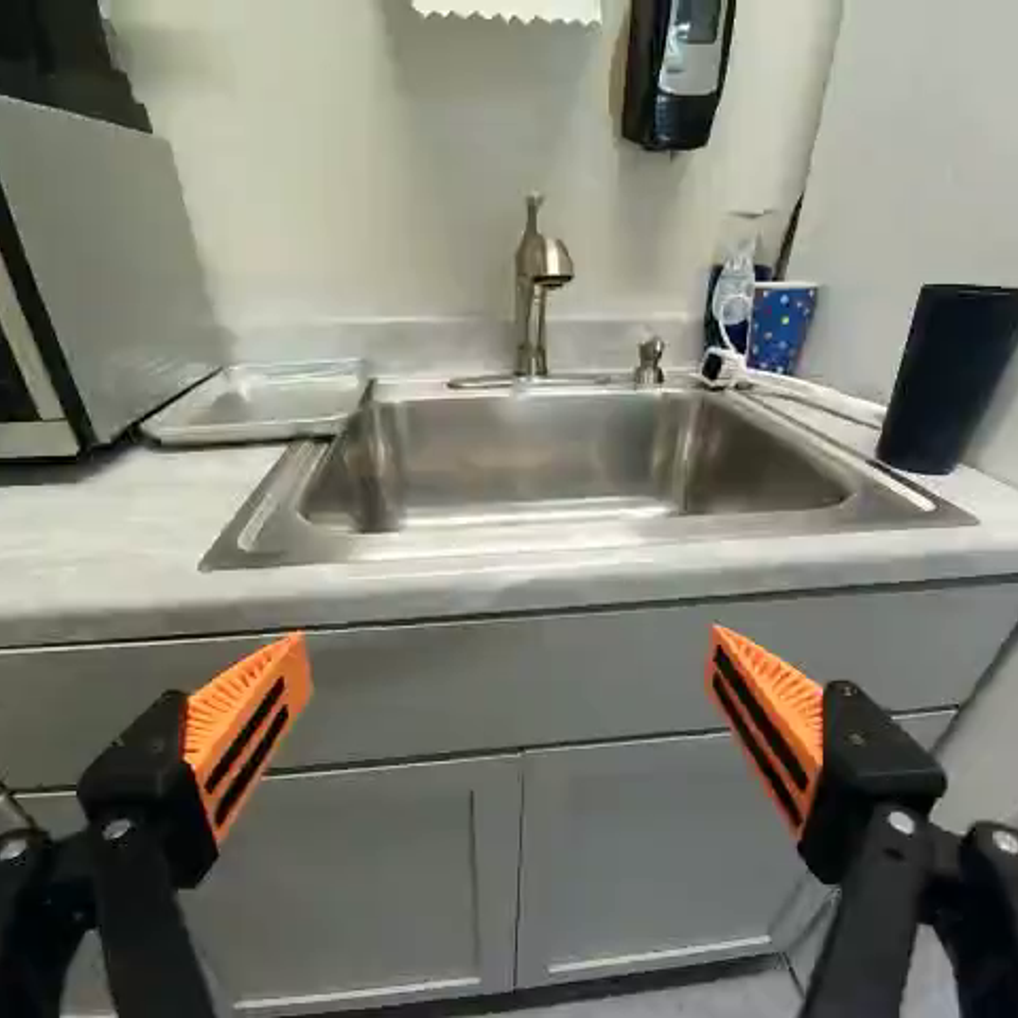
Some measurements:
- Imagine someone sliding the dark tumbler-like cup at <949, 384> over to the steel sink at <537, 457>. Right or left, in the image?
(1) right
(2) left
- (2) left
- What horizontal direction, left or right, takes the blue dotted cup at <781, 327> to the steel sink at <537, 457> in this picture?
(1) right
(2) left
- (2) left
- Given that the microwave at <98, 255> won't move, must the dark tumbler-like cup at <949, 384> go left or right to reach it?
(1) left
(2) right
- (1) left
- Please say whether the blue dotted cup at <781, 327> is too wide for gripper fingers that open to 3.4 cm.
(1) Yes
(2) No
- (1) Yes
